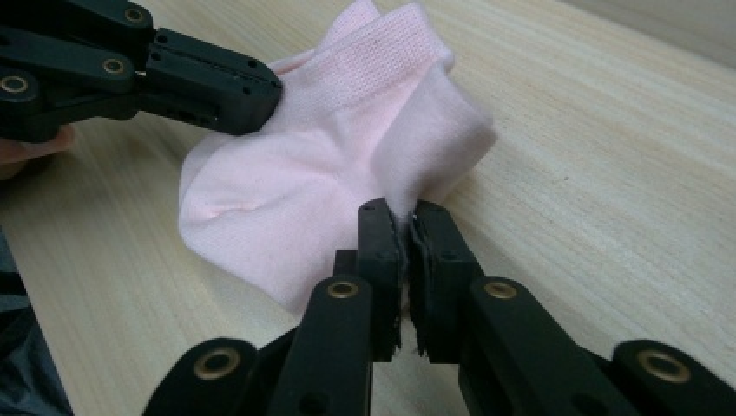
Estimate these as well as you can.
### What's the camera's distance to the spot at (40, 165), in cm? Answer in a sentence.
The spot at (40, 165) sits 17.7cm from the camera.

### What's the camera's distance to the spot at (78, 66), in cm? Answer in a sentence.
The spot at (78, 66) sits 10.0cm from the camera.

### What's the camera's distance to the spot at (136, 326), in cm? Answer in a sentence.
The spot at (136, 326) sits 13.1cm from the camera.

